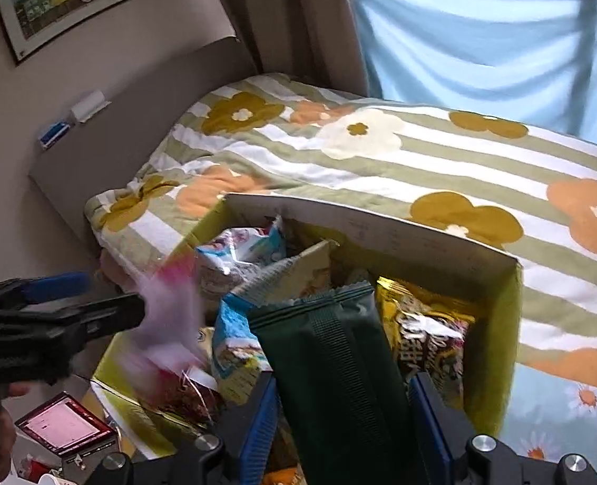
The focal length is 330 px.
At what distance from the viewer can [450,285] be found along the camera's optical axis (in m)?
0.248

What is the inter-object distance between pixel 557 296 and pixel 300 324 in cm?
58.8

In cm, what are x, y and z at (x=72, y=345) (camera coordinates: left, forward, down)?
(9.5, 10.5, 3.6)

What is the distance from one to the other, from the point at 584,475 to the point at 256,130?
1.149 m

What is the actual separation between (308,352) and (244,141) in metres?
1.024

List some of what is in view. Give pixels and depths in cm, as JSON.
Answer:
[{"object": "green packet", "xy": [342, 404], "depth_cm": 10.0}]

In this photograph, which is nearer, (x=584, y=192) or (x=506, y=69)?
(x=584, y=192)

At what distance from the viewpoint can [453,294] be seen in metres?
0.250

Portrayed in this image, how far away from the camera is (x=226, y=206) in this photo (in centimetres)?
35.7

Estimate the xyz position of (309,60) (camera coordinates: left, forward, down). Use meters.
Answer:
(-0.023, 1.379, -0.878)

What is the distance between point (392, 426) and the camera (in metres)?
0.093

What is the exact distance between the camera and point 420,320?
0.620ft

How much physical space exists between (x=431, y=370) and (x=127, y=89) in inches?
52.06

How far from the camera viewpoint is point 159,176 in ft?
3.296

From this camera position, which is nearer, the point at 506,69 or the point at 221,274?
the point at 221,274

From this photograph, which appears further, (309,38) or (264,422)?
(309,38)

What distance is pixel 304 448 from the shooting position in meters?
0.095

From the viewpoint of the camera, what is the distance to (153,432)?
0.729 feet
